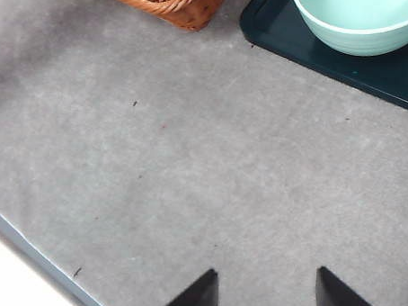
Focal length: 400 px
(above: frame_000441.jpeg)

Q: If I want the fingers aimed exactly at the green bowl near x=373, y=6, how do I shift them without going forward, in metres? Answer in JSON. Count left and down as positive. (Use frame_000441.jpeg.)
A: {"left_m": -0.093, "down_m": -0.088}
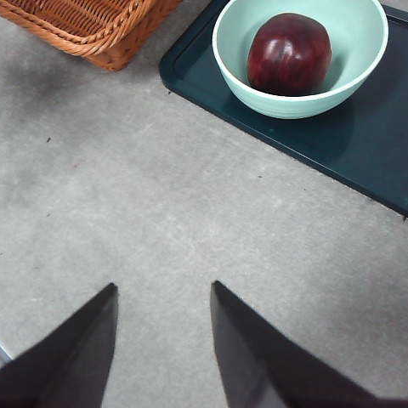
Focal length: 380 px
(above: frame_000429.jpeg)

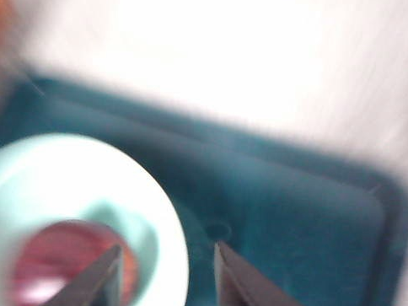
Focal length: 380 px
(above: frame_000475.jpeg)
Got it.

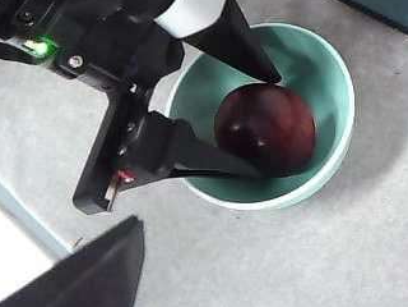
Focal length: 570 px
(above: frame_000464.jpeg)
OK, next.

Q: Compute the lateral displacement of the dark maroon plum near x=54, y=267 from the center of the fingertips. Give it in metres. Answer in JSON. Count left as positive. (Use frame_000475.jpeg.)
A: {"left_m": 0.058}
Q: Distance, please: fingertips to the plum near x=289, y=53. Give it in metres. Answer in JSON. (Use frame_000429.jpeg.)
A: {"result_m": 0.221}
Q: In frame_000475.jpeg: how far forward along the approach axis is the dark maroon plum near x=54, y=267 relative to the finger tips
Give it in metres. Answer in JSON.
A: {"result_m": 0.059}
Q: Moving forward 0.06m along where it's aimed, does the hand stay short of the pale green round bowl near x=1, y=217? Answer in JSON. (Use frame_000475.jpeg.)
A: {"result": true}
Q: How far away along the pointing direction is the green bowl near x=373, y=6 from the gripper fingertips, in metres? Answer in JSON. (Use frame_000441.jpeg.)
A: {"result_m": 0.280}
